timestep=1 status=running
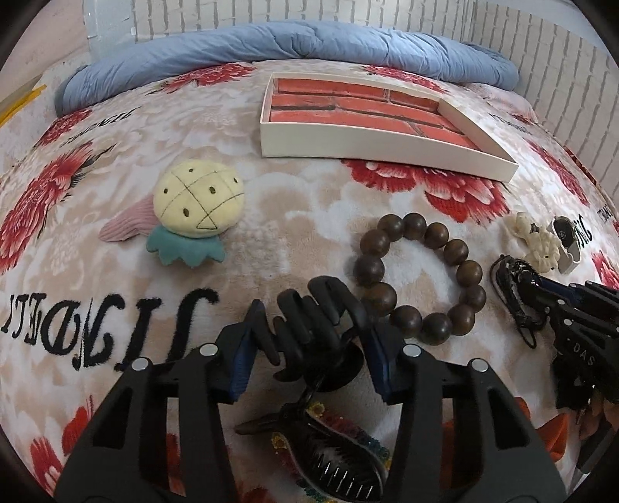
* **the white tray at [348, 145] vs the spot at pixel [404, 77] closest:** The white tray at [348, 145]
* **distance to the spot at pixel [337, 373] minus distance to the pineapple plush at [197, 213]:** -2.4 cm
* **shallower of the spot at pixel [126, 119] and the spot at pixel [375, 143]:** The spot at pixel [375, 143]
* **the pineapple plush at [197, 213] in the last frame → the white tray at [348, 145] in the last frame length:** 14.5 cm
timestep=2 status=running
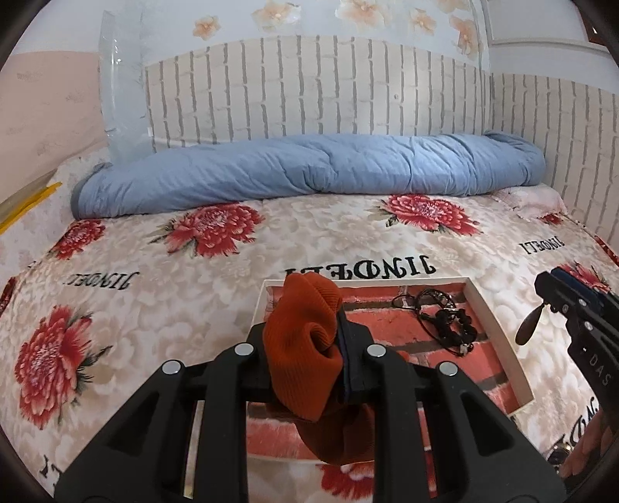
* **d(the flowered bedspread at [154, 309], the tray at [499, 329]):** 51.8 cm
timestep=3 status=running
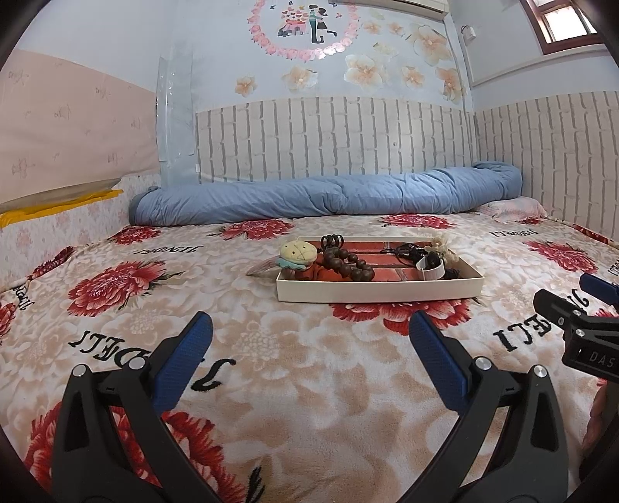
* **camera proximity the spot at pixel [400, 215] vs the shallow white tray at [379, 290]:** The shallow white tray at [379, 290]
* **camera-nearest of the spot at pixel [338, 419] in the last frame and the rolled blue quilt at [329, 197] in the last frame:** The spot at pixel [338, 419] in the last frame
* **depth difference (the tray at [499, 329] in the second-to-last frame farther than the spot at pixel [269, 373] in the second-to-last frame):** 16.4 cm
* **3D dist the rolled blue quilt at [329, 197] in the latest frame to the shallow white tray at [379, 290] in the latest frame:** 66.1 cm
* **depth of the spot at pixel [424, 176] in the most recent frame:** 103.1 cm
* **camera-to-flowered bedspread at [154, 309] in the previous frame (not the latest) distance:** 32.0 cm
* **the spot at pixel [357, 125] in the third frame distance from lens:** 124.2 cm
